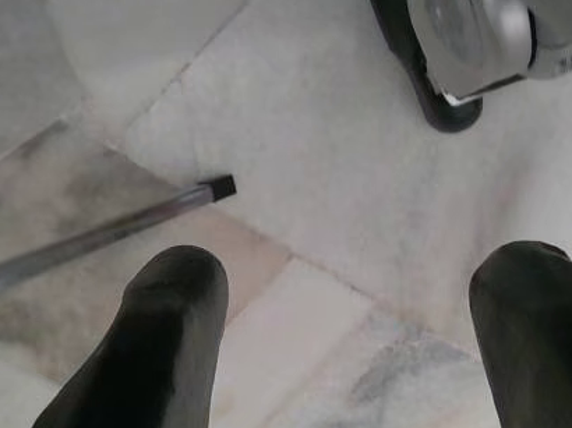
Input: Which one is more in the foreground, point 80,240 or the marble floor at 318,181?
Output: Point 80,240 is closer to the camera.
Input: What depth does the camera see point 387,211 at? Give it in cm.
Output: The depth is 58.9 centimeters.
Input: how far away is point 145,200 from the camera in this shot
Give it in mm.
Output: Point 145,200 sits about 602 millimeters away.
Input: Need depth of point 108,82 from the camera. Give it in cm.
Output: It's roughly 57.3 centimeters from the lens.
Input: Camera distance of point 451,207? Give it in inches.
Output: About 22.9 inches.
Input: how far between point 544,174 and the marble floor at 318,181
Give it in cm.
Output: Close to 22.8 centimeters.
